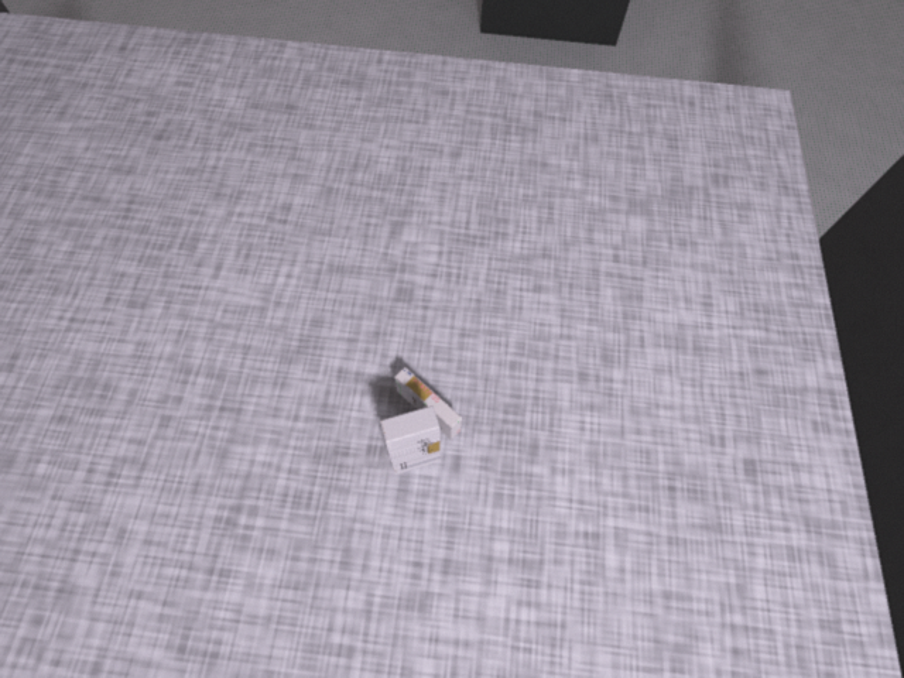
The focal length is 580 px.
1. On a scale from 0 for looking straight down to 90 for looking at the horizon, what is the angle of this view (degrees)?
26
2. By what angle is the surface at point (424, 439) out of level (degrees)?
90
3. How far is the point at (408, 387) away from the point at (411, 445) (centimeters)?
6.1
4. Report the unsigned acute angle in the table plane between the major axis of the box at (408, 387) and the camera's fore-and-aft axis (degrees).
50
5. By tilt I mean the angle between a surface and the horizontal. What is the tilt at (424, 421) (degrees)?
1
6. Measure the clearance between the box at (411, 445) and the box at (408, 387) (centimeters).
1.0
